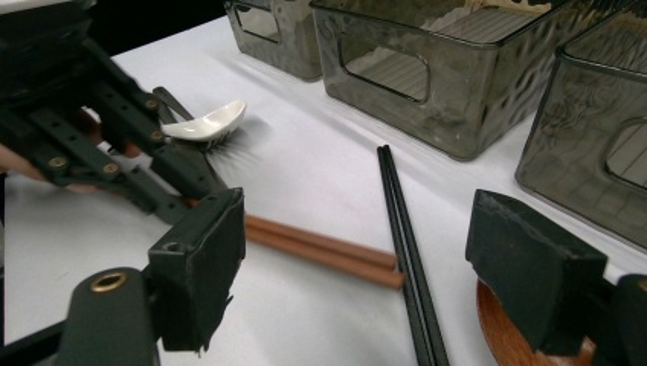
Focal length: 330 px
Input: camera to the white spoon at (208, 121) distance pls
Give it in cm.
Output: 27.4
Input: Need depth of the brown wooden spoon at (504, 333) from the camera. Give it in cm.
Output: 12.6
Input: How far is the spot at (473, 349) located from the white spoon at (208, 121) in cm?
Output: 24.2
